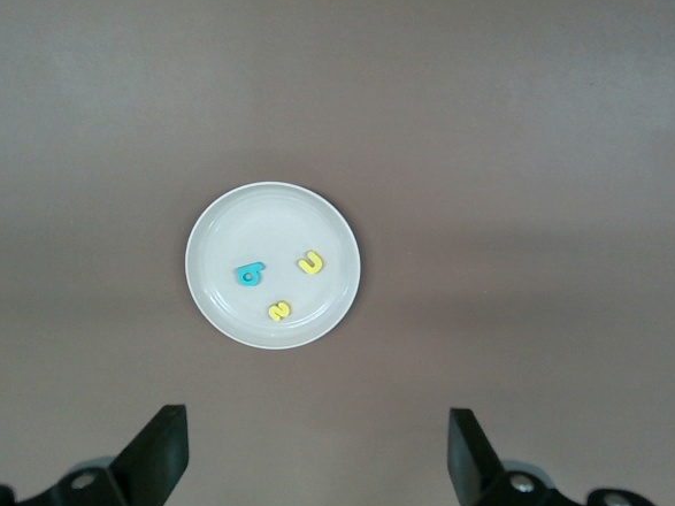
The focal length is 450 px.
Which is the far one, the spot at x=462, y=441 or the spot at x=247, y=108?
The spot at x=247, y=108.
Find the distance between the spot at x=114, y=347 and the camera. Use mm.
562mm.
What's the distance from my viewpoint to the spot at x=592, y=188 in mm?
516mm.
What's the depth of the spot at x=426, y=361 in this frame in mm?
569mm.
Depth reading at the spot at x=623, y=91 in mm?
490mm.
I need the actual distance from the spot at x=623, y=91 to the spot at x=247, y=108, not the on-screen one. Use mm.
423mm.
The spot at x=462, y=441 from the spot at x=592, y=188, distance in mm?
490mm.
